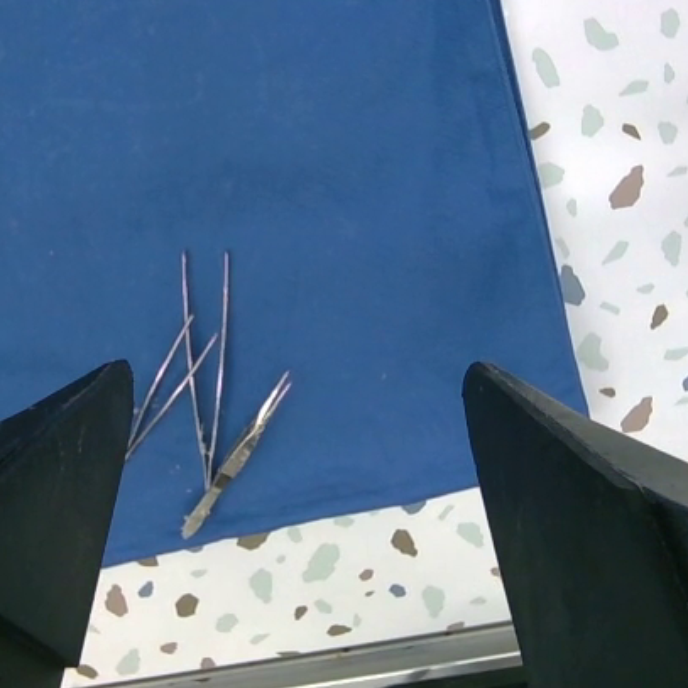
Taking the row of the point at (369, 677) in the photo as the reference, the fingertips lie above it.
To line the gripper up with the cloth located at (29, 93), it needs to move 0.121 metres left.
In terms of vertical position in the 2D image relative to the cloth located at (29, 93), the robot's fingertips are further down.
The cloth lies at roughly 0.294 metres from the camera.
